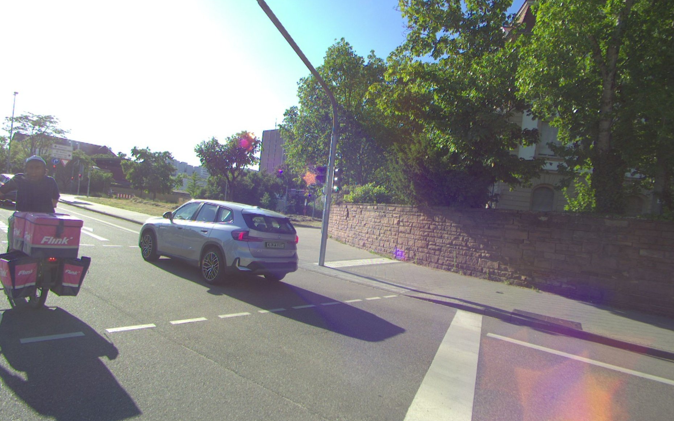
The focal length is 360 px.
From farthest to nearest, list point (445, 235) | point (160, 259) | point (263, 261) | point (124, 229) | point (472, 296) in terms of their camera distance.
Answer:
1. point (124, 229)
2. point (445, 235)
3. point (472, 296)
4. point (160, 259)
5. point (263, 261)

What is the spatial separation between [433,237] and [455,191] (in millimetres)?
2396

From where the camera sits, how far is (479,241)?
489 inches

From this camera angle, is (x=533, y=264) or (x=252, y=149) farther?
(x=252, y=149)

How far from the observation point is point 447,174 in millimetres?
13374

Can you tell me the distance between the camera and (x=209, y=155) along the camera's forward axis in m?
47.8

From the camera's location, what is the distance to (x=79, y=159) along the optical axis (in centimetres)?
6812

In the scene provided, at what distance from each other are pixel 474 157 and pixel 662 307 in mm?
6293

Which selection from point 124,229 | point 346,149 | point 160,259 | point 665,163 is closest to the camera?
point 160,259

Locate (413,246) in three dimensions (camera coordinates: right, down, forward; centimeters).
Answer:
(318, 145, 1485)

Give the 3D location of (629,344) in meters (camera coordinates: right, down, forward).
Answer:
(5.21, 2.29, 6.27)

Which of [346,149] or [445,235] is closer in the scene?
[445,235]

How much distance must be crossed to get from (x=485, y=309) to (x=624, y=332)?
2.59m

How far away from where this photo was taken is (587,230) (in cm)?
1009

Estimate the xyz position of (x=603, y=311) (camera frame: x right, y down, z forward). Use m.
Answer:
(6.59, 2.40, 8.74)

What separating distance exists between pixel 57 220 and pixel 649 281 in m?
12.4

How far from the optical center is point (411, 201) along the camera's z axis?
1486 centimetres

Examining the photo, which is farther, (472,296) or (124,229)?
(124,229)

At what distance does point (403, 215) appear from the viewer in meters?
15.5

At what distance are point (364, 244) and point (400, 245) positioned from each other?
113 inches

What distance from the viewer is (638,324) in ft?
25.6

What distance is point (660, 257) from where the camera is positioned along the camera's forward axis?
9.03m

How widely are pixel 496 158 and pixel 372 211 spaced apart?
7.58 meters
